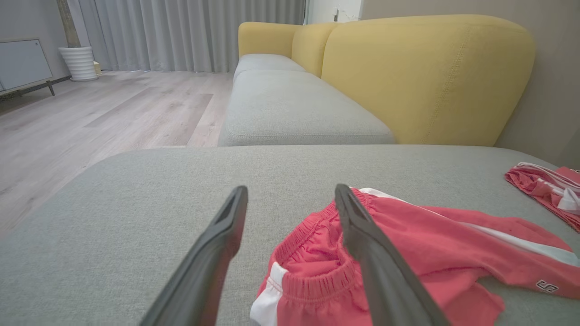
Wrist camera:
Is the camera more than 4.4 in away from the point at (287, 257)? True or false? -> true
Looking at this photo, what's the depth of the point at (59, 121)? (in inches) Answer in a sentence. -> Looking through the camera, the point at (59, 121) is about 58.0 in away.
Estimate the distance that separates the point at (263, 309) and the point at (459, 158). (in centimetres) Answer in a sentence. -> The actual distance between the point at (263, 309) and the point at (459, 158) is close to 50.4 cm.
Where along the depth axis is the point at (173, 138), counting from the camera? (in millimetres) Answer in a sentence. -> In camera coordinates, the point at (173, 138) has a depth of 1347 mm.
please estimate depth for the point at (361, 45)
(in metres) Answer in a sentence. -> The point at (361, 45) lies at roughly 1.003 m from the camera.
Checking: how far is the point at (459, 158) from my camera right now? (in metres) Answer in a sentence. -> The distance from the camera to the point at (459, 158) is 0.465 m.
